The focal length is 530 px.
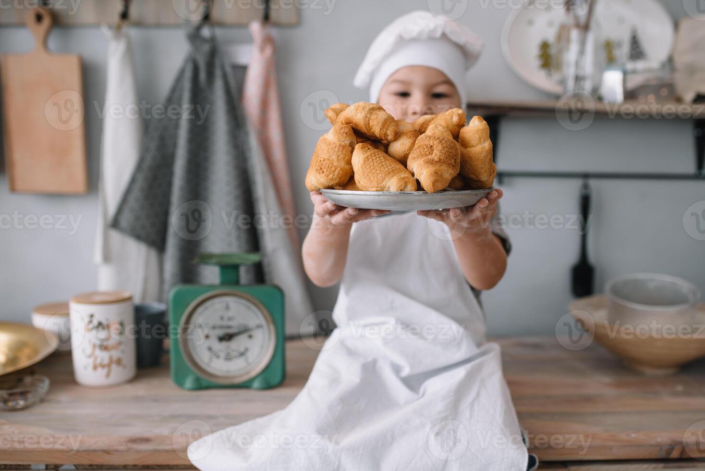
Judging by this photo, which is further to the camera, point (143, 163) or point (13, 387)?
point (143, 163)

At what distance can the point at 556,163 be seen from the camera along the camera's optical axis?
141 centimetres

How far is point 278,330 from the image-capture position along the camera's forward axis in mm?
1056

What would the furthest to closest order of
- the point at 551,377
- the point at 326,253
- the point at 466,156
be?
the point at 551,377, the point at 326,253, the point at 466,156

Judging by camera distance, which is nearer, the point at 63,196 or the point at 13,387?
the point at 13,387

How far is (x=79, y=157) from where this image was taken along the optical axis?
1309mm

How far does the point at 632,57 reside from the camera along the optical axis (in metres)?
1.34

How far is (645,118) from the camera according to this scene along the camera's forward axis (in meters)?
1.41

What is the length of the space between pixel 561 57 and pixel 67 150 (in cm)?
124

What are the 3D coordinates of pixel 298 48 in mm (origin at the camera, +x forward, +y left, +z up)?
(1347, 136, 473)

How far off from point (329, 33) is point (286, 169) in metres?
0.36

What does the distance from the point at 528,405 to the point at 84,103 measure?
1.23 meters

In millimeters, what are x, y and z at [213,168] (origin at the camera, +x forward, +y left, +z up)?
(1270, 332, 159)

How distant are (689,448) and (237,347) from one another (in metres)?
0.82

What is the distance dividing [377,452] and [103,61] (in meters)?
1.14

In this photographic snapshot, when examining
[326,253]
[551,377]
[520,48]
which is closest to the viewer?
[326,253]

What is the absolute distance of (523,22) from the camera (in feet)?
4.39

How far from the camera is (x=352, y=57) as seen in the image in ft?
4.45

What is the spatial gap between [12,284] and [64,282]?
136 mm

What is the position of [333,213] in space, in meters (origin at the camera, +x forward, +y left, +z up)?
(0.77, 0.03, 0.03)

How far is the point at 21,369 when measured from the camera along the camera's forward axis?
40.2 inches

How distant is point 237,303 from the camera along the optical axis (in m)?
1.06

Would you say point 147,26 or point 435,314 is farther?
point 147,26
